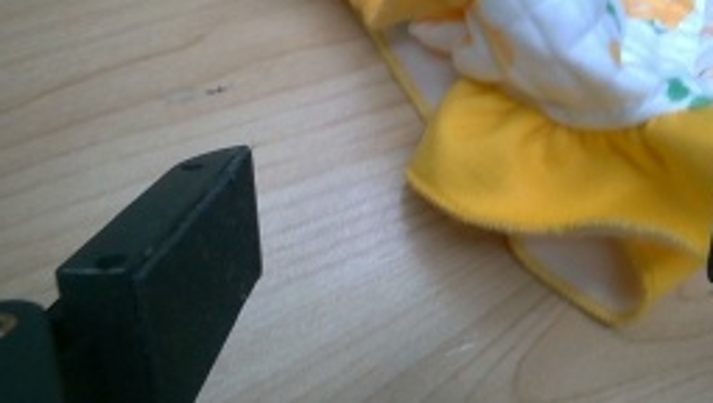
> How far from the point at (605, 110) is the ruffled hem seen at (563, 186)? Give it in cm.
2.0
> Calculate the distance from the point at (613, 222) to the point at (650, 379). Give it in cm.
4.6
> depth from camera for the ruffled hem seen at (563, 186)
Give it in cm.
13.7
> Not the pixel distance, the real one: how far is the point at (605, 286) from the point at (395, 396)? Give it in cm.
5.6
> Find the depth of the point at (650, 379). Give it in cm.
13.8
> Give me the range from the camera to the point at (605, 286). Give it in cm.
14.3
